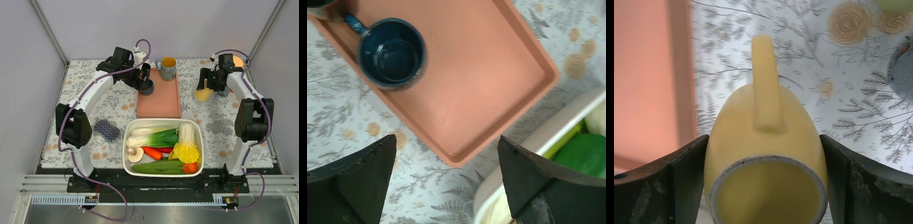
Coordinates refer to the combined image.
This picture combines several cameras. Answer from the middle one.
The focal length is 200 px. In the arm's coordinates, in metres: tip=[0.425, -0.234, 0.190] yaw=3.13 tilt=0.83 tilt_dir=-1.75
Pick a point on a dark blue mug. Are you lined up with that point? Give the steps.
Dark blue mug: pixel (391, 53)
Where the gripper would land if lowered straight down: (428, 120)
Error right in the picture ≈ -0.053 m
Error up in the picture ≈ 0.096 m
Picture right, in the arm's axes = (cos(yaw), sin(yaw)) = (cos(3.13), sin(3.13)) = (-1.000, 0.012)
Picture up, in the arm's axes = (-sin(yaw), cos(yaw)) = (-0.012, -1.000)
Move = error right · picture right + error up · picture up = -0.053 · (-1.000, 0.012) + 0.096 · (-0.012, -1.000) = (0.052, -0.097) m
New position = tip + move = (0.425, -0.234) + (0.052, -0.097) = (0.477, -0.331) m
Distance to move = √(0.052² + (-0.097)²) = 0.110 m
Lined up (within 0.02 m)? 0.110 ≥ 0.02, so no
